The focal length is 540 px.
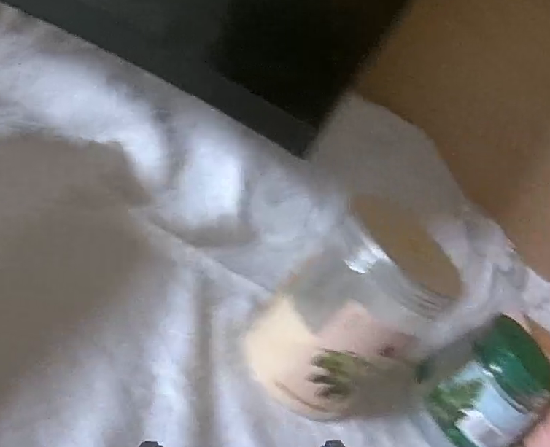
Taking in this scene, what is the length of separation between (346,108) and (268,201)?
94mm

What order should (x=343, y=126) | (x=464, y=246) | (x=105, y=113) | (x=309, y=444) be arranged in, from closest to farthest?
1. (x=309, y=444)
2. (x=105, y=113)
3. (x=343, y=126)
4. (x=464, y=246)

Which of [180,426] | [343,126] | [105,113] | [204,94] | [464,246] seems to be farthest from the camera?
[464,246]

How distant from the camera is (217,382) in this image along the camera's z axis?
26.1cm

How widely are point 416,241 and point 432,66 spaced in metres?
0.217

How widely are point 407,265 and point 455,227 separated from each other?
0.743 feet

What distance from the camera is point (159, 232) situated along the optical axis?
32.7cm

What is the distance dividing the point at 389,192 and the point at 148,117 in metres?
0.187

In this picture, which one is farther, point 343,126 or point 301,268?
point 343,126

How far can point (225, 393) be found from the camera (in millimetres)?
259

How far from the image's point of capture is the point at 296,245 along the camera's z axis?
37.5cm

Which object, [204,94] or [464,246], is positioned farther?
[464,246]

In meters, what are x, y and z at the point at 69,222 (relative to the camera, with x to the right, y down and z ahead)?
(-0.109, -0.003, 0.281)

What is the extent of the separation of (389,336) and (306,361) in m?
0.043

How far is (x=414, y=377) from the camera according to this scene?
0.345 meters

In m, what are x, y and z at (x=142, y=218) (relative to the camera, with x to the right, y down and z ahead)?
(-0.079, -0.004, 0.327)

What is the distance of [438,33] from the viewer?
421 millimetres

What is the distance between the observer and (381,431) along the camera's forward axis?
308 mm

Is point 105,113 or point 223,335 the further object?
point 105,113

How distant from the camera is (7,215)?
0.763ft

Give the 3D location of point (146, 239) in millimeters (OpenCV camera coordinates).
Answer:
(-74, 8, 315)

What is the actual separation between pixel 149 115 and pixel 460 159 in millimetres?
273

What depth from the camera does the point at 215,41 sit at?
0.295m
